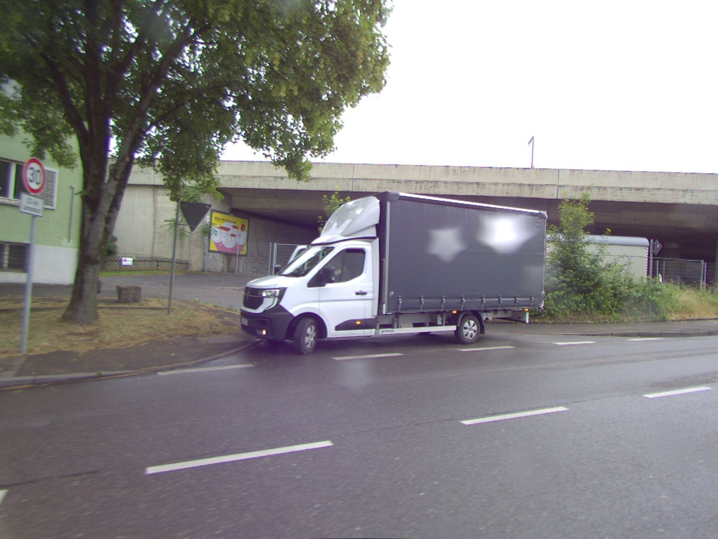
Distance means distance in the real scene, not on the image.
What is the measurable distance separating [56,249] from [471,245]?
14357mm

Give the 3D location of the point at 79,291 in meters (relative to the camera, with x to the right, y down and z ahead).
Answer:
(-5.67, 0.44, 9.03)

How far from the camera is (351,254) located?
9.30 meters

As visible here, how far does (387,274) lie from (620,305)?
11.3 meters

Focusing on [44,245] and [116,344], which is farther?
[44,245]

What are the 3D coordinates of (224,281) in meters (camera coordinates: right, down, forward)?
(-7.10, 0.61, 23.49)

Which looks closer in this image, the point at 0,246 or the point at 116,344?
the point at 116,344

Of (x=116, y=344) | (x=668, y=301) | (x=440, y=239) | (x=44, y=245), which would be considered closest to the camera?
(x=116, y=344)

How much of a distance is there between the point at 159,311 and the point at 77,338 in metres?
2.66

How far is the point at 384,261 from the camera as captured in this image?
9230mm

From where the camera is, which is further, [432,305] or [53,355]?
[432,305]

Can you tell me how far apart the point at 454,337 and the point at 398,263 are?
2696 millimetres

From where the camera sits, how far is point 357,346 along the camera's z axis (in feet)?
30.2

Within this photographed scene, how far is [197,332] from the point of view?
966 centimetres

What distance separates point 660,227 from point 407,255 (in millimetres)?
28662

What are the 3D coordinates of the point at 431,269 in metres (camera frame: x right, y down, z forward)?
(1.61, 0.00, 9.84)

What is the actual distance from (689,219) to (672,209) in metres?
1.28

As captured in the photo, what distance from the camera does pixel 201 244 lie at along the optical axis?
3015 cm

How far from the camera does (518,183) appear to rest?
26.7 metres

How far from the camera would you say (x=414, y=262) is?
959 cm

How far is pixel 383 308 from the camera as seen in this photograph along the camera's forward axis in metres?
9.31

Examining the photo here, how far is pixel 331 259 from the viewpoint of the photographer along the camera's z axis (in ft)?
29.9

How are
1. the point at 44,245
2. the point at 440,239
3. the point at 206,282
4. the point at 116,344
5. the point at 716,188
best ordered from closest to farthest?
the point at 116,344, the point at 440,239, the point at 44,245, the point at 206,282, the point at 716,188
